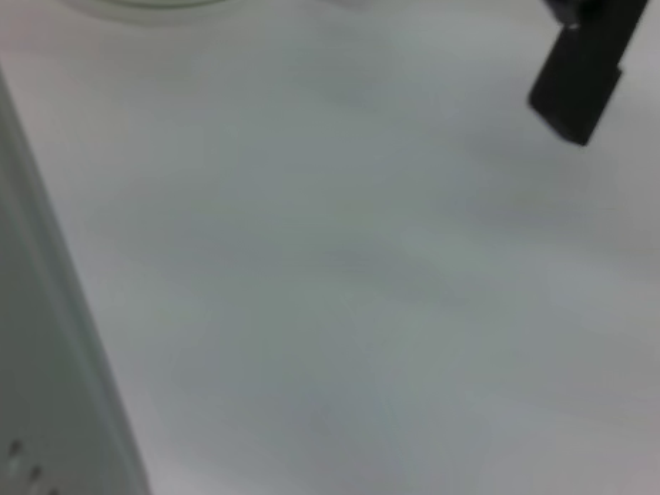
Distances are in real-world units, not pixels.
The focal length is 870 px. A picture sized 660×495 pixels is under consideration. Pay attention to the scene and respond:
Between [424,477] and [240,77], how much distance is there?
168 millimetres

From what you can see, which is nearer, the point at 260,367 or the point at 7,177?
the point at 7,177

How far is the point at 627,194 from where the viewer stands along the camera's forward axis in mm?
300

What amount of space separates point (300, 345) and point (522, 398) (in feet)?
0.221

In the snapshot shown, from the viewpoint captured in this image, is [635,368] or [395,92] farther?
[395,92]

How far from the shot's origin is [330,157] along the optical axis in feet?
1.017

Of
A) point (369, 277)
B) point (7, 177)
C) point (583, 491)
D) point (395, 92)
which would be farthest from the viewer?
point (395, 92)

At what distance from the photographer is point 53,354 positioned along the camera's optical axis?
0.414ft

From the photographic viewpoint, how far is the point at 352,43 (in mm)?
343

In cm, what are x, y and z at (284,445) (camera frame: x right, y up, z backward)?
(-1.3, -5.7, -24.8)

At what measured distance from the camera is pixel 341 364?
0.863 ft

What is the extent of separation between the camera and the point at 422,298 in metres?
0.277

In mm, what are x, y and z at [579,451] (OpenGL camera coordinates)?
(69, -57, -248)

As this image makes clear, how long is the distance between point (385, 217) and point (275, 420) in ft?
0.268

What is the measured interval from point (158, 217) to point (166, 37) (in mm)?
88

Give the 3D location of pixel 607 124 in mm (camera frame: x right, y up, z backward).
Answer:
(98, 43, -318)

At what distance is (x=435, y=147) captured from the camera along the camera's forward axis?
313 mm

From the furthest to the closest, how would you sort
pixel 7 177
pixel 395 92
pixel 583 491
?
pixel 395 92 → pixel 583 491 → pixel 7 177

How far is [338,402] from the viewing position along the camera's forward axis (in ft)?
0.839

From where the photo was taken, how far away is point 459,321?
0.272 metres

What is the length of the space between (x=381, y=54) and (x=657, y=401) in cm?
16.2

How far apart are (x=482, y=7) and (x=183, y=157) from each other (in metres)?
0.136
